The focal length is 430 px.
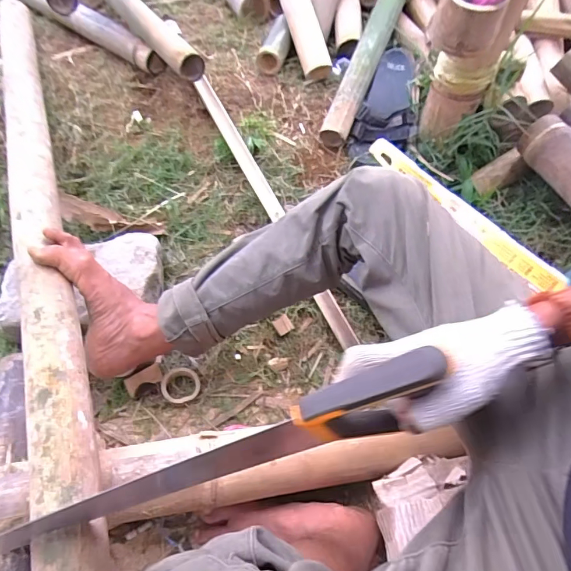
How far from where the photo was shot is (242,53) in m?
1.047

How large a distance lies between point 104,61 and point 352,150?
63.9 cm

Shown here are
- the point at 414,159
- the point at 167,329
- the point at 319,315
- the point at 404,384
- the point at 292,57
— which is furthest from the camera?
the point at 292,57

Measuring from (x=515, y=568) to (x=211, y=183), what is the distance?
0.796 meters

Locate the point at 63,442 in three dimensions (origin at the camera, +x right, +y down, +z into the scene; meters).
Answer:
(-0.238, 0.169, 0.455)

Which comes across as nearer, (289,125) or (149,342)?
(149,342)

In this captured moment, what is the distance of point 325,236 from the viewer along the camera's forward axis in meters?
0.567

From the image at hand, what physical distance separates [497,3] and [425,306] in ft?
1.339

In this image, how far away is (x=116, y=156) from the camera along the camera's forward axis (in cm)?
90.4

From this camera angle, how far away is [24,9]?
108.2cm

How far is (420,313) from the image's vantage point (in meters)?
0.492

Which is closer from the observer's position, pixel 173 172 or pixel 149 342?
pixel 149 342

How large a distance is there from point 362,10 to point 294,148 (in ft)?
1.343

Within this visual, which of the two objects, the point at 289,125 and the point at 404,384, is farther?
the point at 289,125

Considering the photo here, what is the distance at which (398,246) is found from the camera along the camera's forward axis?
1.703ft

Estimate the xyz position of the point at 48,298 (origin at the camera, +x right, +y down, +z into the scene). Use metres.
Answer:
(-0.315, 0.018, 0.567)

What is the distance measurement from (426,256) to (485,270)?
0.223 feet

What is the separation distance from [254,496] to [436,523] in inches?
10.47

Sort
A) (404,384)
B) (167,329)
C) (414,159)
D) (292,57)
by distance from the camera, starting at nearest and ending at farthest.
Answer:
(404,384), (167,329), (414,159), (292,57)

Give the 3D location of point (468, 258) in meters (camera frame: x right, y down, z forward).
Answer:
(0.214, -0.031, 0.508)

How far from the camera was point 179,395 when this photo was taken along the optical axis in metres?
0.704

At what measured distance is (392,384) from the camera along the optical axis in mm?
307

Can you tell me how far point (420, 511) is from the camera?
1.634ft
